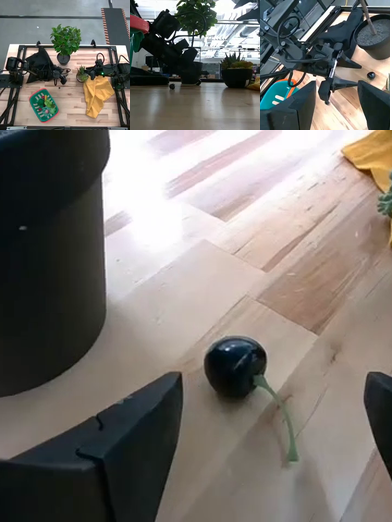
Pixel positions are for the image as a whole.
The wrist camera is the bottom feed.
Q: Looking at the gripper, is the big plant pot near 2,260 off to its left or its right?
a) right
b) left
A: b)
